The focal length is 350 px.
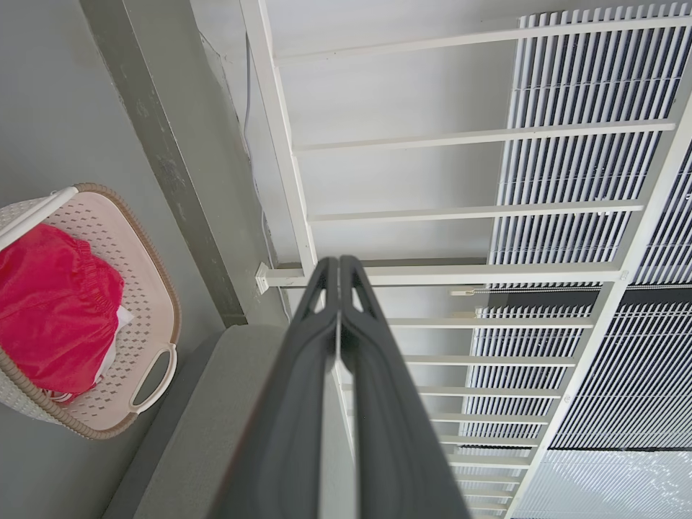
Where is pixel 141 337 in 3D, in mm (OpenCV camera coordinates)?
(-320, 123, 534)

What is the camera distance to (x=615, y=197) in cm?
83.2

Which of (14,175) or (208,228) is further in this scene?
(208,228)

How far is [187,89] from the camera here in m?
0.701

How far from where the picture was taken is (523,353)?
47.67 inches

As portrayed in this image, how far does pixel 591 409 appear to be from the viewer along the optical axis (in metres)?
1.334

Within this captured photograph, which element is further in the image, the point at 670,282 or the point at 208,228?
the point at 670,282

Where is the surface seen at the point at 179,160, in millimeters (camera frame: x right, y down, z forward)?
(-334, -199, 679)

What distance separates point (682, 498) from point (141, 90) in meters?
2.602

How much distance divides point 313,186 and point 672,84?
0.855 m

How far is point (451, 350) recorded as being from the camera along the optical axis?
130.7cm

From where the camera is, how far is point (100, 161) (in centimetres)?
56.3

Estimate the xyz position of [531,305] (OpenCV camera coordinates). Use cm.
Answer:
(56.2, 14.0, 110.4)

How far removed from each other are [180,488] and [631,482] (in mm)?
1953

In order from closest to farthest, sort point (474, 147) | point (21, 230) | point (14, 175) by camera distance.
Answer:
point (21, 230)
point (14, 175)
point (474, 147)

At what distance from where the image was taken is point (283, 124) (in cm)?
75.0

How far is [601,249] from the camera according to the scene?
93.4 centimetres

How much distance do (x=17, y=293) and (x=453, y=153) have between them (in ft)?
3.205

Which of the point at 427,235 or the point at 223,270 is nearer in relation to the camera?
the point at 223,270

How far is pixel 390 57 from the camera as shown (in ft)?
2.854

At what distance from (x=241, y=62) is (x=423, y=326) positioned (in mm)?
916

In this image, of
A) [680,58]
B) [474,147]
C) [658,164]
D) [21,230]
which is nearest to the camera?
[21,230]

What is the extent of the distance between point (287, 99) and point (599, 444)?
1.765m
